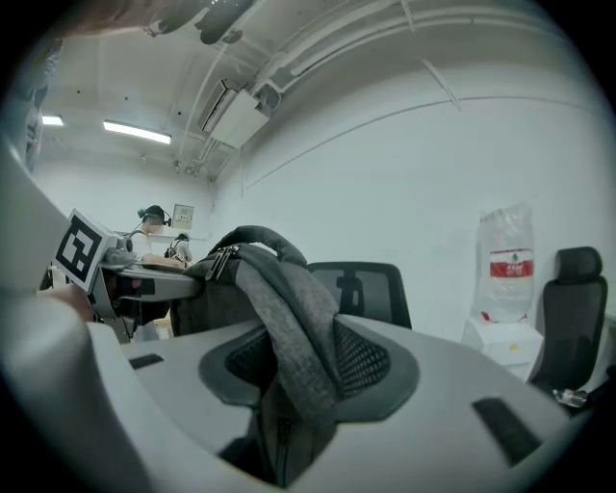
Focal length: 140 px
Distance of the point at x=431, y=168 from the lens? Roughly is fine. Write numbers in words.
Sixty centimetres
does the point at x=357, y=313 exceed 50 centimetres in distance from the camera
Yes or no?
No
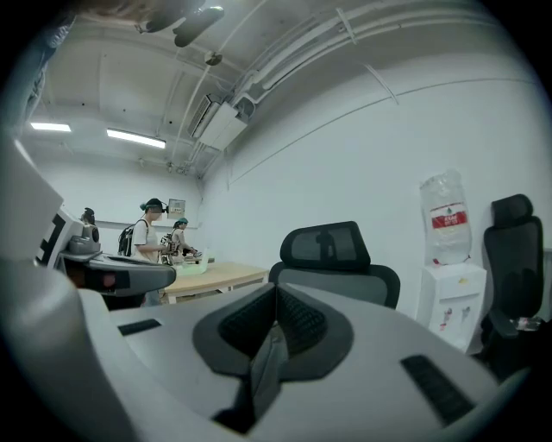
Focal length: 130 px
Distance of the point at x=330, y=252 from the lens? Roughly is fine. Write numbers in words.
Forty-four centimetres
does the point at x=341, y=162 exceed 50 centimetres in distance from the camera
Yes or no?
Yes
